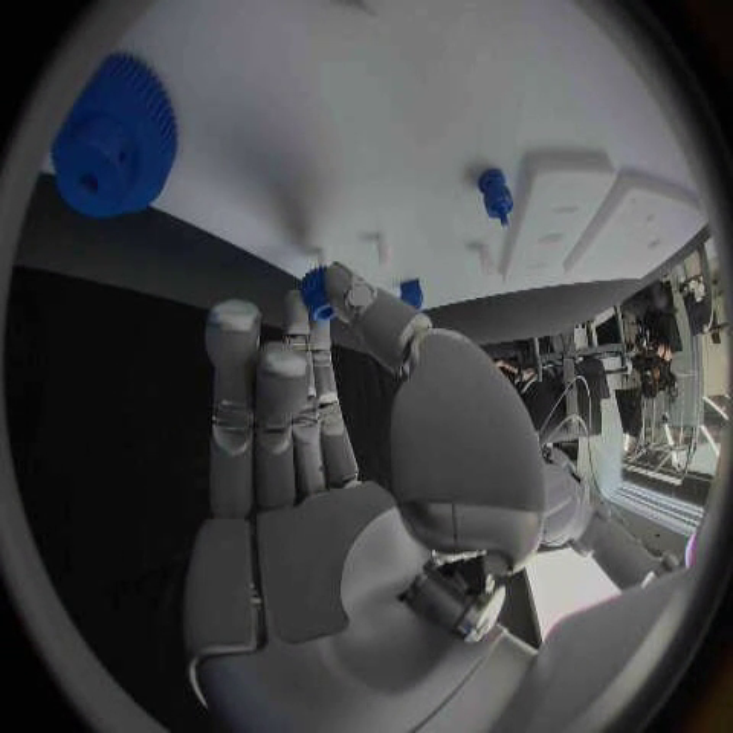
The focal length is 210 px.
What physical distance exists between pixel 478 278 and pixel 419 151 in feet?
0.46

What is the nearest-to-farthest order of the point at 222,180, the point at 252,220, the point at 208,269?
the point at 222,180
the point at 252,220
the point at 208,269

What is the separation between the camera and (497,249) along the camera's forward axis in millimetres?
126

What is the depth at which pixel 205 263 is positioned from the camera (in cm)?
12.3

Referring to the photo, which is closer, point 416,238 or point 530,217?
point 530,217

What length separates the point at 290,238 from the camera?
11.5 centimetres

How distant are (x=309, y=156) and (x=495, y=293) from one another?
0.740 feet

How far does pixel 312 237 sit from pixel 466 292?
17.2 centimetres

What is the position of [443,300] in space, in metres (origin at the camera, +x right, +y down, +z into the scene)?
(0.098, -0.063, 0.228)

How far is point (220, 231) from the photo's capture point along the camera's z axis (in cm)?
9.5

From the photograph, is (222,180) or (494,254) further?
(494,254)

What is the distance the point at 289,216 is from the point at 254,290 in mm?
108

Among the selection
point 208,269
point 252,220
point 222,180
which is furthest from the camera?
point 208,269

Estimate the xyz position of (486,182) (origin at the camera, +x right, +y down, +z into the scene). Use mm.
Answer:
(59, -69, 71)

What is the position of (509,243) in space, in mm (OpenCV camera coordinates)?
(105, -69, 113)

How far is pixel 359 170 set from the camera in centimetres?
7.6

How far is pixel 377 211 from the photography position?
101 millimetres

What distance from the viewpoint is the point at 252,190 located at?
76mm

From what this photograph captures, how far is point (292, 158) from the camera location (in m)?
0.07

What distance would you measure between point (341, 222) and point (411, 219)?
0.04 m

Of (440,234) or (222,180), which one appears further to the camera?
(440,234)

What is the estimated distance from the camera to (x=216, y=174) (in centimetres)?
6.2

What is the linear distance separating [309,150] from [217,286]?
14.8 cm
